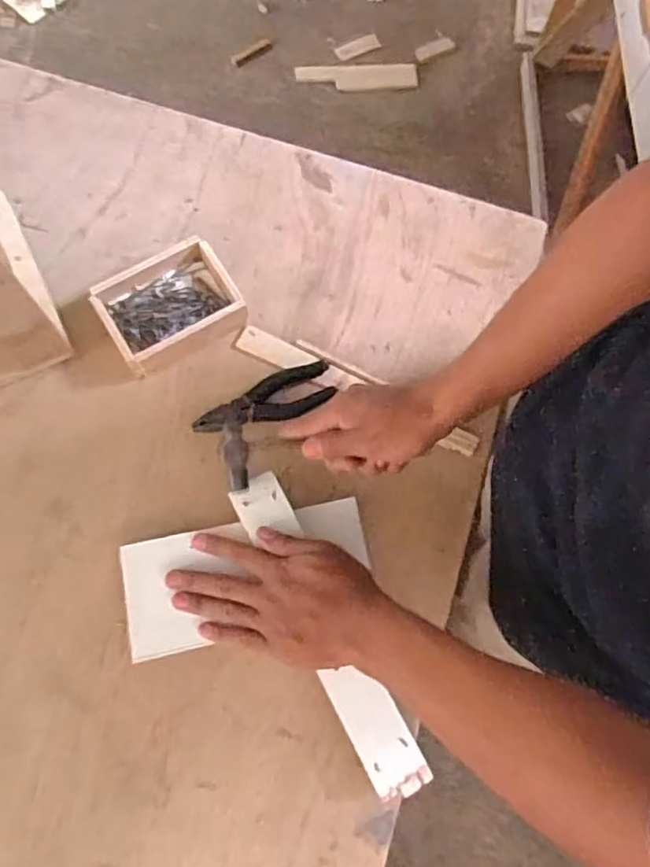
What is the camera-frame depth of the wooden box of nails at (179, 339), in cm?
64.2
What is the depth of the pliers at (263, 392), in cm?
63.1
